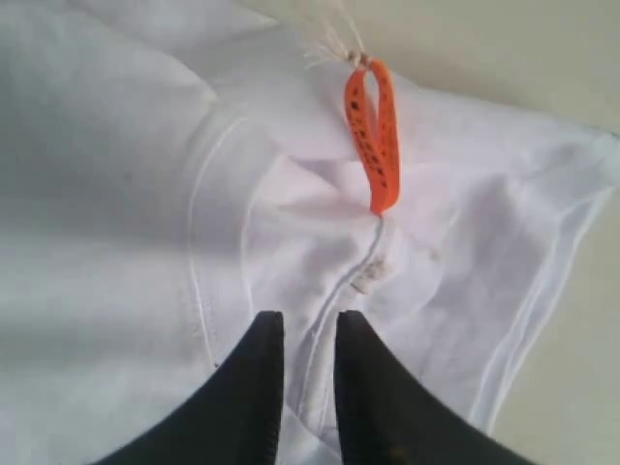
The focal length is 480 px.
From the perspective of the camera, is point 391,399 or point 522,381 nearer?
point 391,399

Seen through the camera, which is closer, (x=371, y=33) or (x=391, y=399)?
(x=391, y=399)

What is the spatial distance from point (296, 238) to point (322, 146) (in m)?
0.037

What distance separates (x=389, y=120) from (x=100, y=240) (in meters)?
0.115

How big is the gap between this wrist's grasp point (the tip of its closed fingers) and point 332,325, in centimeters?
6.6

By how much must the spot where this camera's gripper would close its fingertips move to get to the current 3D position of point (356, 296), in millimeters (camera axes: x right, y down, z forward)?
(18, -1, 61)

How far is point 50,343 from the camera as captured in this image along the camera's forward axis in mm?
173

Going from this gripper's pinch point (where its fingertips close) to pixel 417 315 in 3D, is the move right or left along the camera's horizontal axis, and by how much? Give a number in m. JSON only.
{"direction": "right", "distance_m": 0.042}

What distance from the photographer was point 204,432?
68 mm

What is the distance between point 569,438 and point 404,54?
0.156 meters

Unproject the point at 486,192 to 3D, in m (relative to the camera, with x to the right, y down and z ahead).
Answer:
(0.068, -0.009, 0.184)

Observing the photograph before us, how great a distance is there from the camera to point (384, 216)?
0.605 feet

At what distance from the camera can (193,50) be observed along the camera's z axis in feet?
0.595

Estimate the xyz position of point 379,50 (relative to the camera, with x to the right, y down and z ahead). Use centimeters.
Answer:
(2.8, -6.5, 18.9)

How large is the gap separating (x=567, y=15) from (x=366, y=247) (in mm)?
117

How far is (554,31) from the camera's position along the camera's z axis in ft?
0.603

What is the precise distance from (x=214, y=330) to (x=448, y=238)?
3.74 inches

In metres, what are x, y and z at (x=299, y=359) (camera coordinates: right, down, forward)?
(-0.003, 0.056, 0.186)

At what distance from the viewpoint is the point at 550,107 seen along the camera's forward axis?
18.3 centimetres

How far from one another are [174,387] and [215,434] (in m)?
0.125

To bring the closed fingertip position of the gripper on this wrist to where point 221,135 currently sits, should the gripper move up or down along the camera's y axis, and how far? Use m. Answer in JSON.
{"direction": "up", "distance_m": 0.059}

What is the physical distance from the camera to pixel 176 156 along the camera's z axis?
0.160 meters

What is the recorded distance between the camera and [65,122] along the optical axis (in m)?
0.160

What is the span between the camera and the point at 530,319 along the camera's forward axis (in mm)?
179
